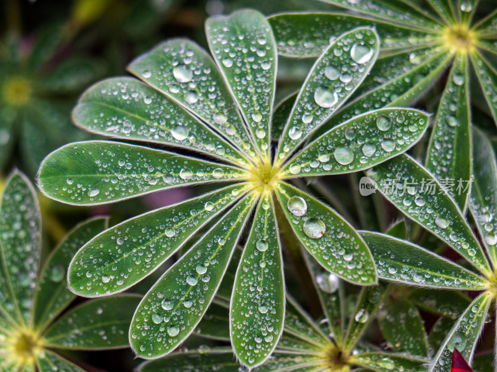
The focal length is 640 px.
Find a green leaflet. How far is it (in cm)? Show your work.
Position in the image: (120, 172)
Opposite edges: (38, 174), (241, 170)
Span in pixels = √((241 - 38)² + (174 - 170)²) = 203 px
Actual span ≈ 4.7 cm
Depth = focal length × actual span / span in pixels = 640 × 4.7 / 203 = 14.8 cm
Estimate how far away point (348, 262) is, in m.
0.137
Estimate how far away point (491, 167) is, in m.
0.162
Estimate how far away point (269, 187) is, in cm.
15.2
